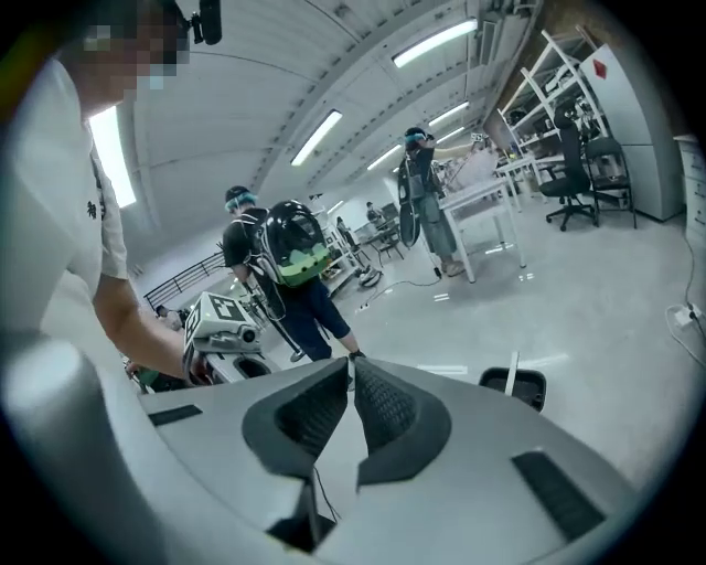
range to the surface at (264, 140): 198 cm
the surface at (503, 281) ↔ the surface at (457, 270) distance: 59 cm
distance from the surface at (353, 328) to the surface at (393, 273): 140 cm
camera range to the surface at (353, 328): 200 cm
measured depth of the surface at (393, 273): 296 cm
the surface at (473, 267) compared to the surface at (505, 273), nearer: the surface at (505, 273)
